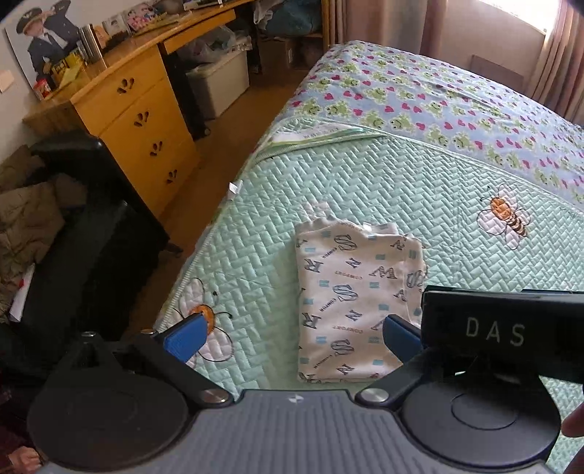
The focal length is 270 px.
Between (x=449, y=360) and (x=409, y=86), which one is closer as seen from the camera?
(x=449, y=360)

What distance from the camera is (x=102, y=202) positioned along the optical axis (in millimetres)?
700

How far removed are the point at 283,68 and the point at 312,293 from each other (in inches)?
70.22

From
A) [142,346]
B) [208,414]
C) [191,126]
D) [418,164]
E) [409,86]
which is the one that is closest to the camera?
[208,414]

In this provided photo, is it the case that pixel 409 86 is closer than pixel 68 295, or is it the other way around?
pixel 68 295

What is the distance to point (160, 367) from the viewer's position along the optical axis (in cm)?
7.0

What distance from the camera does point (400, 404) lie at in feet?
0.199

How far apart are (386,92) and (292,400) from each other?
2.847 ft

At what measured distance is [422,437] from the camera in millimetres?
43

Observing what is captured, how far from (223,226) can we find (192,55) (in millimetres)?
1415

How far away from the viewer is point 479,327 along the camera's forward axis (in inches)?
2.95

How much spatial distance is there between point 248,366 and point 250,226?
0.752ft

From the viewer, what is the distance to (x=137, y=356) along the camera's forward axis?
0.078 m

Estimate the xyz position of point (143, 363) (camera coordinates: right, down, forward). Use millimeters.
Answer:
(-51, 37, 75)

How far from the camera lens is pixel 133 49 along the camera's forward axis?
2.051ft

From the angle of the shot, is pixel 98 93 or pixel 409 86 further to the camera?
pixel 409 86

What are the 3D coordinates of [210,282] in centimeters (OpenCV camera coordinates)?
(-13.4, 4.7, 41.6)

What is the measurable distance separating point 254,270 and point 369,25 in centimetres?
181.2

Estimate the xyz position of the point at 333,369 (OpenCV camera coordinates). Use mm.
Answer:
(50, 156, 339)

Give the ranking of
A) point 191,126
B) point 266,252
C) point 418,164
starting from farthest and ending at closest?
1. point 191,126
2. point 418,164
3. point 266,252

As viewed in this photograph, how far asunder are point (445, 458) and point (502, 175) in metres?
0.718

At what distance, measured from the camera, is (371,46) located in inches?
35.80

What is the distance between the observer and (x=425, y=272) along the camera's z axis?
410mm
